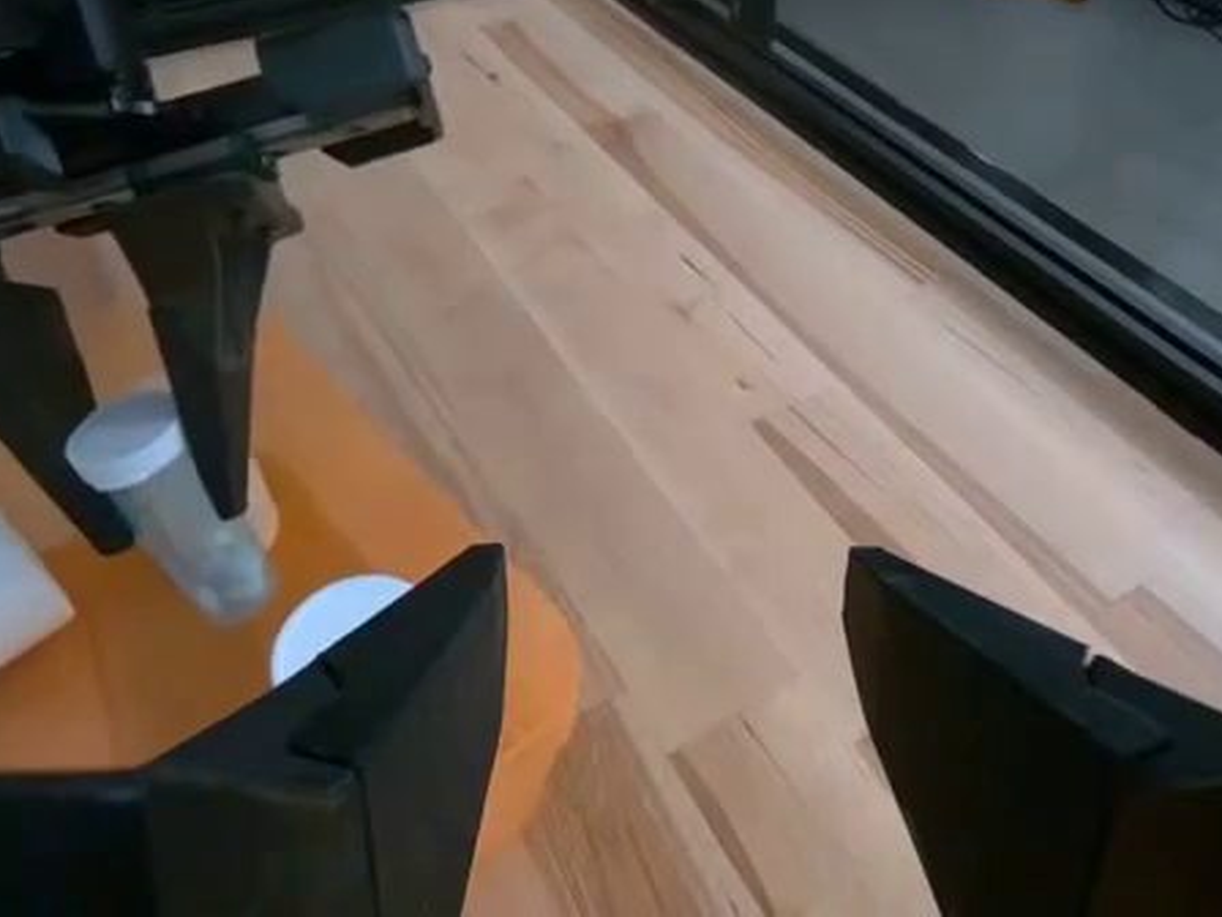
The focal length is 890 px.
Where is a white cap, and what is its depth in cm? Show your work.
Pixel: (126, 440)
Edge pixels: (80, 472), (175, 408)
Size in pixels = √((175 − 80)² + (472 − 408)²) = 115 px
Physical size ≈ 2.4 cm
Depth = focal length × physical size / size in pixels = 890 × 2.4 / 115 = 18.6 cm
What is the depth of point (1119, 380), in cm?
33.5
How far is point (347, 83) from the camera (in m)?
0.181
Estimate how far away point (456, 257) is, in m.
0.385
